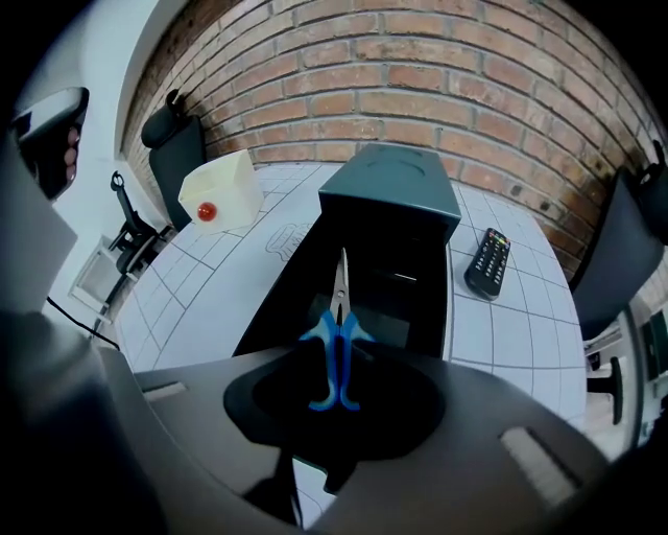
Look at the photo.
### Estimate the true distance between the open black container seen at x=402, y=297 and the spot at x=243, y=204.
10.3 in.

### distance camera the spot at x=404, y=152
9.4 in.

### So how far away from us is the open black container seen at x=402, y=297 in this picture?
6.2 in.

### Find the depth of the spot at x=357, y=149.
13.2 in.

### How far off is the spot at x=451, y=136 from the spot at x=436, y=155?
3.1 in.

